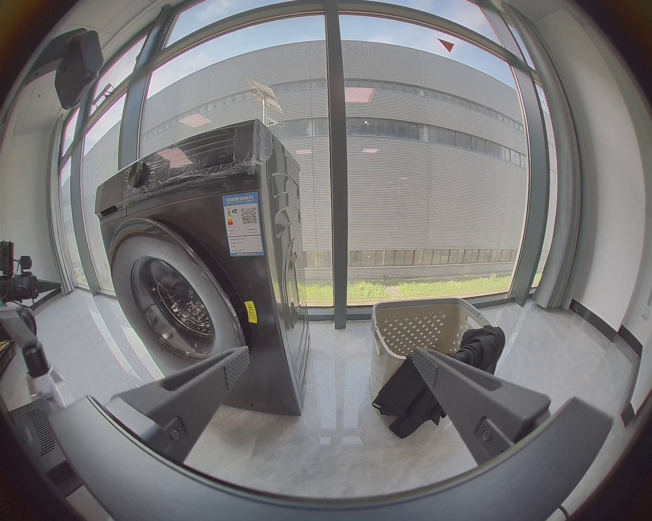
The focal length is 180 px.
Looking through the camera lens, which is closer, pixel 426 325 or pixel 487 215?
pixel 426 325

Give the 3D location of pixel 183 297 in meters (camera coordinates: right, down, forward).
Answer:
(-0.419, 0.111, 0.427)

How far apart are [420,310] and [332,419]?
1.633 ft

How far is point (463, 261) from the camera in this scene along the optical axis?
97.3cm

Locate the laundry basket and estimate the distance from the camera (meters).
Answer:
(422, 325), 0.603 meters

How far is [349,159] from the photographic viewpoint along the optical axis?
0.808m

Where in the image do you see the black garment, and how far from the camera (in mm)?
(401, 401), 360 mm

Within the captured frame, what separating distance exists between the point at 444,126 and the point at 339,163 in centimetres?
67.9

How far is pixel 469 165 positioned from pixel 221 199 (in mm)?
1220

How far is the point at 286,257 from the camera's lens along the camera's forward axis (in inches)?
16.74

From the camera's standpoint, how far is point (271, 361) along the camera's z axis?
0.383 metres

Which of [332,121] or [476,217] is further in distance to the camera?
[476,217]

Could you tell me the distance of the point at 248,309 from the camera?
0.334 meters

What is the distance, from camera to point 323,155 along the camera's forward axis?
78.5 cm

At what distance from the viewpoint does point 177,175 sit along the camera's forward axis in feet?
0.793

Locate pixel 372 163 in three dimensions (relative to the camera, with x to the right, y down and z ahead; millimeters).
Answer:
(235, -487, 810)

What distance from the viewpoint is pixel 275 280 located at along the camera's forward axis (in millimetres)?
331

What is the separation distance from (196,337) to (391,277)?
3.229 ft
